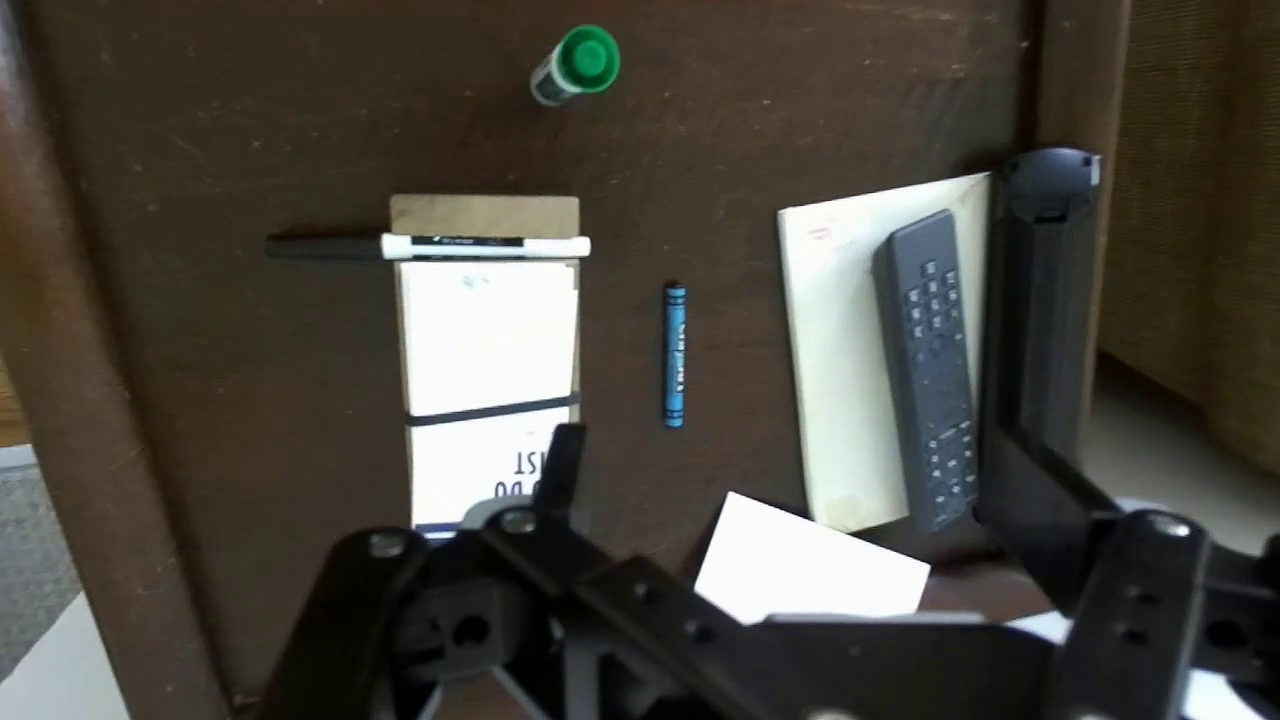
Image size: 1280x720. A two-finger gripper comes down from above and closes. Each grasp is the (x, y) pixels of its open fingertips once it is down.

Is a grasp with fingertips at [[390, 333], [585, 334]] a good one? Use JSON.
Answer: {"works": true}

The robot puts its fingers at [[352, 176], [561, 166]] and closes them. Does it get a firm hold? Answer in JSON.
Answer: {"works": false, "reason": "slips"}

